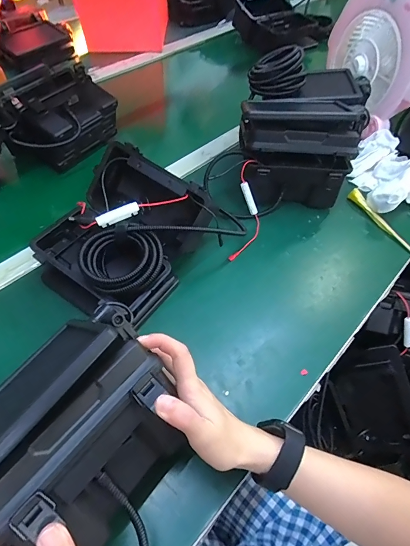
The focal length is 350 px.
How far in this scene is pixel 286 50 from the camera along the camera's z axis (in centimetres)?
58.1

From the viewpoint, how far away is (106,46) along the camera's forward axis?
3.147ft

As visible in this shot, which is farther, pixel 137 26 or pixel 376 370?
pixel 137 26

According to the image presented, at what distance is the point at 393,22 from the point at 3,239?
84.1 centimetres

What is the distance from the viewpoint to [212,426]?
0.305 meters

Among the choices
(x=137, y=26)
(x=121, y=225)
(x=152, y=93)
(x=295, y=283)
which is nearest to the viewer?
(x=121, y=225)

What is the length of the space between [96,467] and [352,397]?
0.510 metres

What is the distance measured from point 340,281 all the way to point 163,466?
13.76 inches

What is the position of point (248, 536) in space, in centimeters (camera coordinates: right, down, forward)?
(6.3, 38.1, 50.2)

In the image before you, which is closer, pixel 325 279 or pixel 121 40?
pixel 325 279

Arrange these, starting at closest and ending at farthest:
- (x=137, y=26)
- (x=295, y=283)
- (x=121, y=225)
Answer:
1. (x=121, y=225)
2. (x=295, y=283)
3. (x=137, y=26)

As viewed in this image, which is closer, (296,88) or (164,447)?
(164,447)

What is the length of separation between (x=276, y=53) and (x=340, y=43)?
0.284 metres

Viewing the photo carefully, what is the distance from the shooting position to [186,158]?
716mm

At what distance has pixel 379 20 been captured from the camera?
0.666m

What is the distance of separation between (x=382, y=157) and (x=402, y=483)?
1.807 feet

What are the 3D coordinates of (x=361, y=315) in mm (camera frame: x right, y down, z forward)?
(228, 62, 506)

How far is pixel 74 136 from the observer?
618mm

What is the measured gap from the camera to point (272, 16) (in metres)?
1.050

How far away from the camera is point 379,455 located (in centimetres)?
63.5

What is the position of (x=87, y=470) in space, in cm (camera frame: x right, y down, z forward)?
(-9.4, 15.9, 28.0)

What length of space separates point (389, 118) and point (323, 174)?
0.294 meters

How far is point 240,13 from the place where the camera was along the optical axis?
1.034 m
